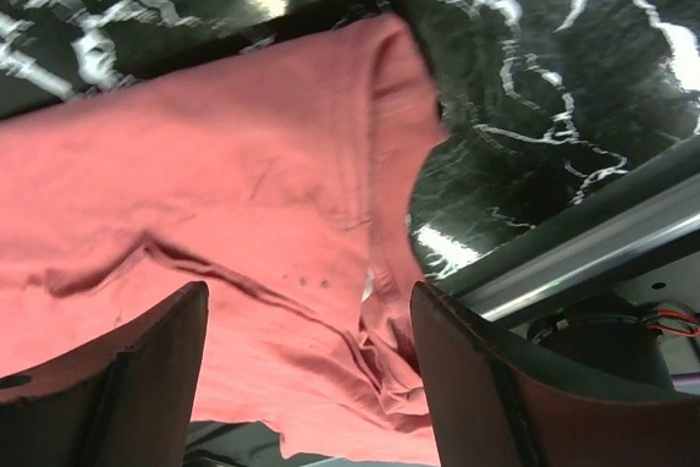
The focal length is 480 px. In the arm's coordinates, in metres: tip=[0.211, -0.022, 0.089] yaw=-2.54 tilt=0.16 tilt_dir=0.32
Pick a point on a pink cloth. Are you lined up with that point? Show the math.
Pink cloth: pixel (255, 174)
Where the gripper would land: (335, 151)
Gap right in the image: about -0.038 m
Gap up in the image: about -0.026 m
Image right, in the arm's axes = (cos(yaw), sin(yaw)) = (cos(-2.54), sin(-2.54)) = (-0.824, -0.566)
Image up, in the arm's axes = (-sin(yaw), cos(yaw)) = (0.566, -0.824)
Move = gap right * image right + gap up * image up = -0.038 * (-0.824, -0.566) + (-0.026) * (0.566, -0.824) = (0.017, 0.043) m
Target = tip + move = (0.211, -0.022) + (0.017, 0.043) = (0.228, 0.021) m
Distance to move = sqrt(0.017^2 + 0.043^2) = 0.046 m
Lined up (within 0.02 m)? 0.046 >= 0.02, so no
